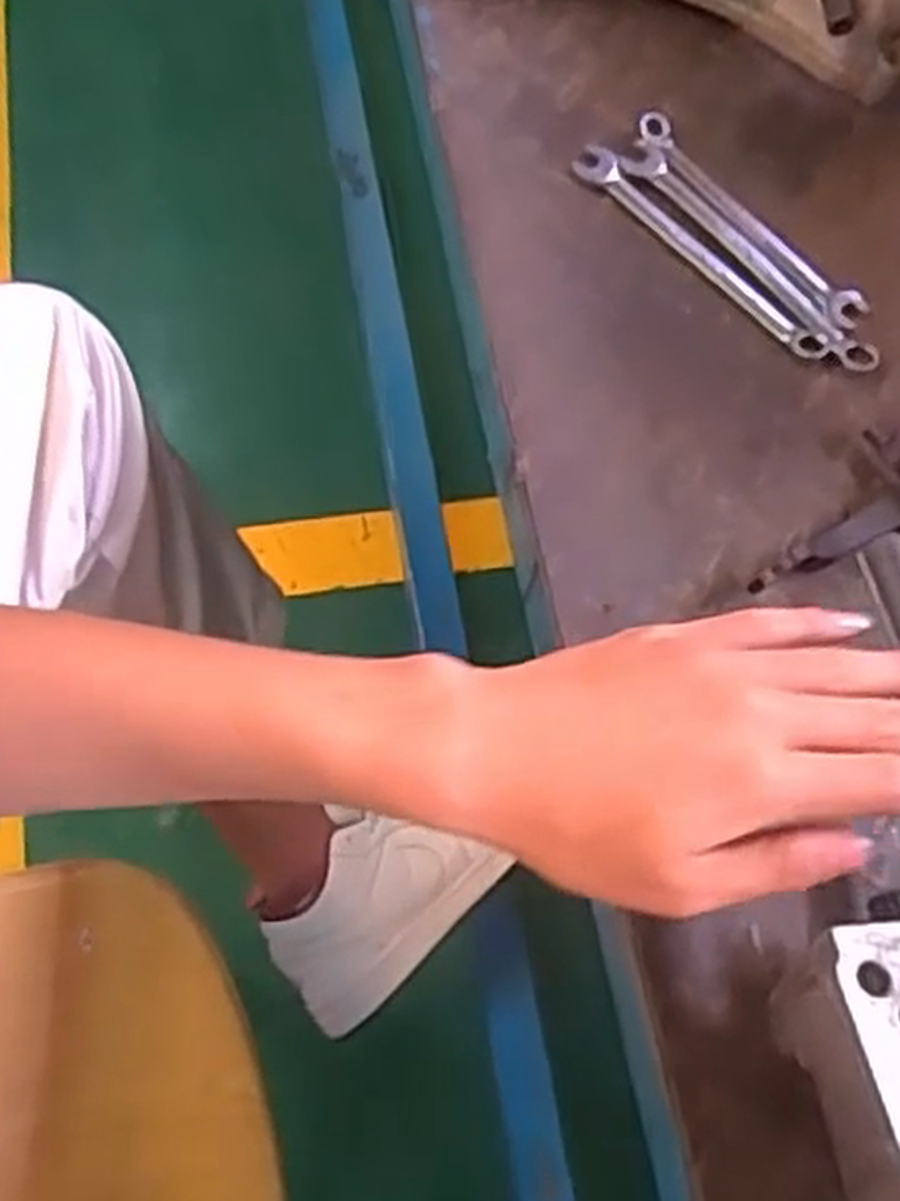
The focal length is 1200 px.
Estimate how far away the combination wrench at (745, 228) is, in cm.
61.9
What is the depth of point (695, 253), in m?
0.60
